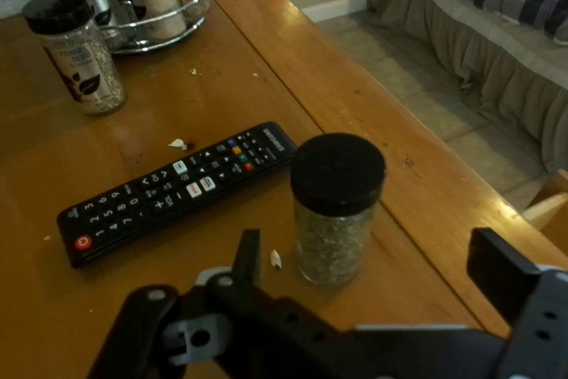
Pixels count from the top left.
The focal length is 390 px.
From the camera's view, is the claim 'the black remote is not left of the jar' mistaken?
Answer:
yes
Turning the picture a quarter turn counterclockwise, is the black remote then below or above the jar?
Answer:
below
